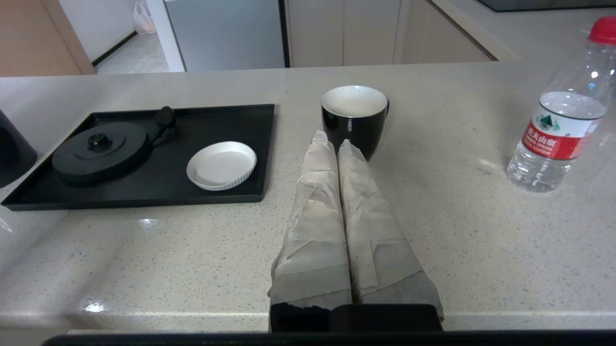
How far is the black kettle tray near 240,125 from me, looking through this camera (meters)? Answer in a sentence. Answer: From where the picture was taken, the black kettle tray near 240,125 is about 0.529 m away.
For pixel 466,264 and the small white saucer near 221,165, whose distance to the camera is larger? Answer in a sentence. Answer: As for pixel 466,264 and the small white saucer near 221,165, the farther away is the small white saucer near 221,165.
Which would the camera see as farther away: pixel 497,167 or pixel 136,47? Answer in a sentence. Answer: Of the pair pixel 497,167 and pixel 136,47, the one farther out is pixel 136,47.
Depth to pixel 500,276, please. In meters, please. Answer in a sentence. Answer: Judging by eye, pixel 500,276 is 0.323 m from the camera.
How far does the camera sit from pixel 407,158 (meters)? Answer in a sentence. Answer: From the viewpoint of this photo, pixel 407,158 is 0.459 m away.
